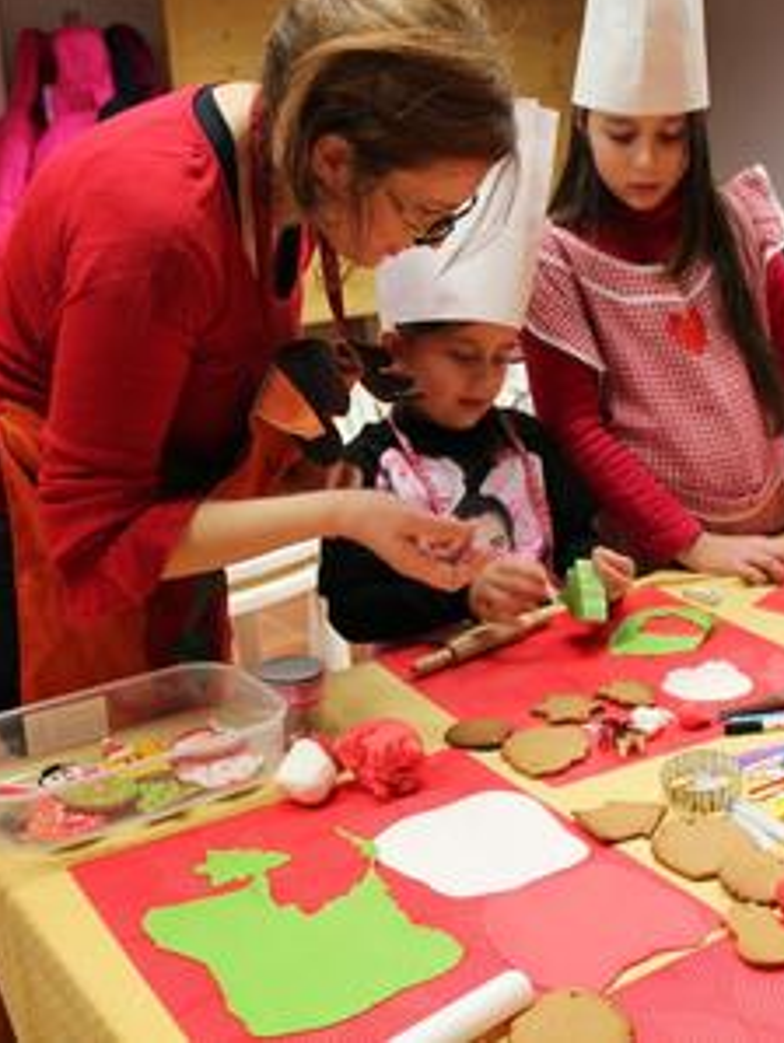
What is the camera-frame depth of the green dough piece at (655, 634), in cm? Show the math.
Edge pixels: (612, 631), (712, 631)
Actual span across the line of sight ≈ 10.0 cm
Apparent span = 712 − 612 = 100 px
Focal length ≈ 1230 px
Depth = focal length × actual span / apparent span = 1230 × 10.0 / 100 = 123.0 cm
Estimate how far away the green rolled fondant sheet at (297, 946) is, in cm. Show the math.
Edge pixels: (152, 944), (461, 944)
Actual span across the line of sight ≈ 19.3 cm
Apparent span = 461 − 152 = 309 px
Depth = focal length × actual span / apparent span = 1230 × 19.3 / 309 = 76.8 cm
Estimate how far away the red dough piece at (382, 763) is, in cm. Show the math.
Edge pixels: (329, 751), (425, 751)
Actual span across the line of sight ≈ 7.5 cm
Apparent span = 425 − 329 = 96 px
Depth = focal length × actual span / apparent span = 1230 × 7.5 / 96 = 96.1 cm
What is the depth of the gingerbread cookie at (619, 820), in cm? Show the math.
Edge pixels: (575, 821), (666, 810)
Actual span across the line of sight ≈ 6.6 cm
Apparent span = √((666 − 575)² + (821 − 810)²) = 92 px
Depth = focal length × actual span / apparent span = 1230 × 6.6 / 92 = 88.2 cm
